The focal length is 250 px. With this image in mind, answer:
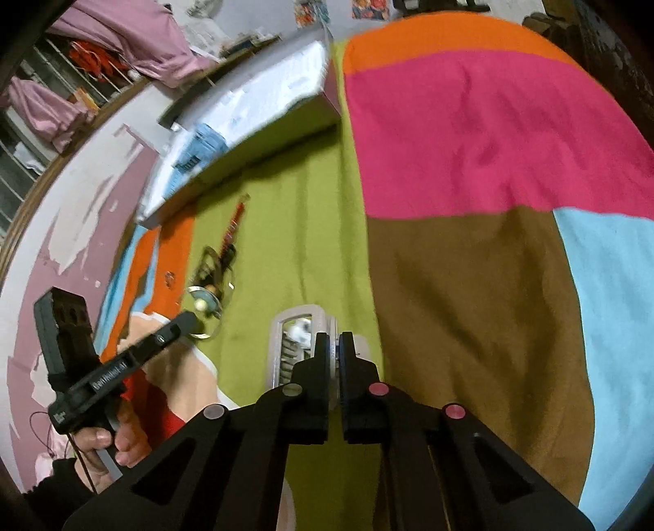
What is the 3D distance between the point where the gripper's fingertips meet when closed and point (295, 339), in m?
0.019

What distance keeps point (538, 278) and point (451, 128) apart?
121 millimetres

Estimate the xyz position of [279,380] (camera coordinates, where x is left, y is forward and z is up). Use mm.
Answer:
(24, 112, -50)

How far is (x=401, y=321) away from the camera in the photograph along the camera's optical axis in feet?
0.458

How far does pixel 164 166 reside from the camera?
1.100 feet

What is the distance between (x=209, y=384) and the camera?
0.580 ft

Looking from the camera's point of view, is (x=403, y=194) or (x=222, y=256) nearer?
(x=403, y=194)

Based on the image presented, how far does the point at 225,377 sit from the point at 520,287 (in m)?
0.202

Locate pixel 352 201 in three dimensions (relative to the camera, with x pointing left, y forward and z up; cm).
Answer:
(-1.7, 17.4, 5.3)

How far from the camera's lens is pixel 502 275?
118mm

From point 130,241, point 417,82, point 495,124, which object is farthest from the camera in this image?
point 130,241

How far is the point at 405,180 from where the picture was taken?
160 mm

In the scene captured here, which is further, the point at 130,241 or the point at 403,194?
the point at 130,241

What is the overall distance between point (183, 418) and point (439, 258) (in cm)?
24.8

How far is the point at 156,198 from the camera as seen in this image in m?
0.313

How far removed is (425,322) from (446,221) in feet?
0.215

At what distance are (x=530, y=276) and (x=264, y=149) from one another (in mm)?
221

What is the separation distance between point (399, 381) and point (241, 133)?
0.274 metres

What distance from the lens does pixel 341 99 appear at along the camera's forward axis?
171mm

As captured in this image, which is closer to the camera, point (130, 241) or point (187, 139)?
point (187, 139)

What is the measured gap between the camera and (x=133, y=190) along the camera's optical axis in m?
0.816

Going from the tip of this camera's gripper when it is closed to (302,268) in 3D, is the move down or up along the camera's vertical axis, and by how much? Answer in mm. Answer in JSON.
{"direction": "up", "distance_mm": 41}

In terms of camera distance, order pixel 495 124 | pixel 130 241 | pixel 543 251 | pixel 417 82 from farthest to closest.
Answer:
pixel 130 241, pixel 417 82, pixel 495 124, pixel 543 251

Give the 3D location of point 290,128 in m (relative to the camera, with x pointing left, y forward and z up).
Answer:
(0.030, 0.173, 0.117)

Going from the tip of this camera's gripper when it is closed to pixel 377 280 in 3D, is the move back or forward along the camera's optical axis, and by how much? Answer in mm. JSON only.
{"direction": "forward", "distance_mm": 25}

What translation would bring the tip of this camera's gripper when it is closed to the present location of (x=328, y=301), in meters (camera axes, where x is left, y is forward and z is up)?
(0.002, 0.035, 0.020)

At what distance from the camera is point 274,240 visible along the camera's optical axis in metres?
0.191
